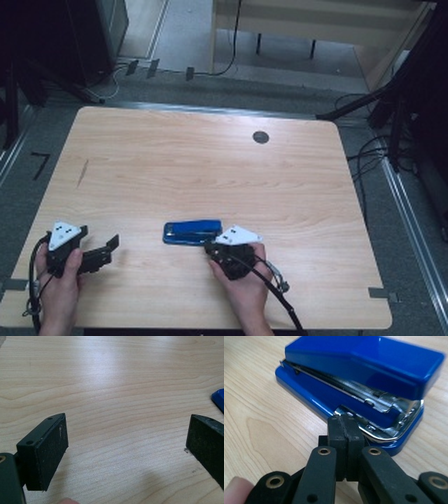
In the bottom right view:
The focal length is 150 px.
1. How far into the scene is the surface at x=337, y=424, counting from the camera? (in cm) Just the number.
8.8
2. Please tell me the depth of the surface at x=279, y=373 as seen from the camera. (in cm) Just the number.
14.7
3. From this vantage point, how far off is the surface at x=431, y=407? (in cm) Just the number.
12.3
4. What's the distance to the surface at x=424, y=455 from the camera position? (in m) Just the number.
0.104
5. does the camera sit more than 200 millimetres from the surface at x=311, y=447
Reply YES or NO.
NO.
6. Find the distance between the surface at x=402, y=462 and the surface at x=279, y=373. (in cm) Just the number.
13.2
